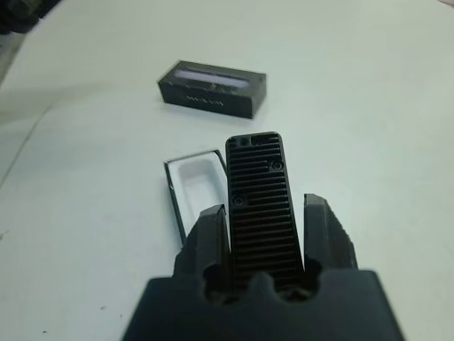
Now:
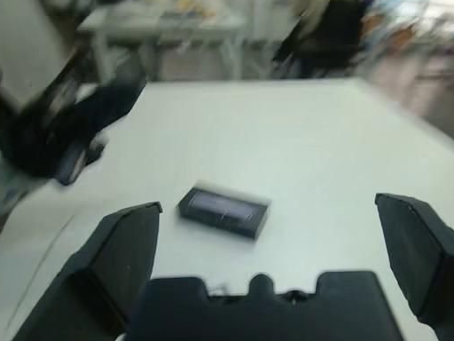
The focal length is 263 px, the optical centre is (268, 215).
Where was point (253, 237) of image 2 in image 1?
[250, 111]
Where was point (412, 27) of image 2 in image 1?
out of view
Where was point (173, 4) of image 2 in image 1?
out of view
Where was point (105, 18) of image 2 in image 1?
out of view
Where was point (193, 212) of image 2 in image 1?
[179, 82]
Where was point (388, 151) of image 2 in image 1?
[408, 26]
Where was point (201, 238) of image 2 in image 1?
[191, 115]
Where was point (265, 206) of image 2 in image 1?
[261, 75]
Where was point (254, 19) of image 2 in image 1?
out of view
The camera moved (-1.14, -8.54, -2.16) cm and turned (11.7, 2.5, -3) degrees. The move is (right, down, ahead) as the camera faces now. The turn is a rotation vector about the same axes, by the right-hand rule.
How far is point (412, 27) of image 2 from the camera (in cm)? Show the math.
In image 1: out of view, so can't triangulate
Depth by eye ≈ 365.9 cm
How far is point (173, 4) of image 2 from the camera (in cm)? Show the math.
In image 1: out of view, so can't triangulate
Depth by eye ≈ 160.3 cm
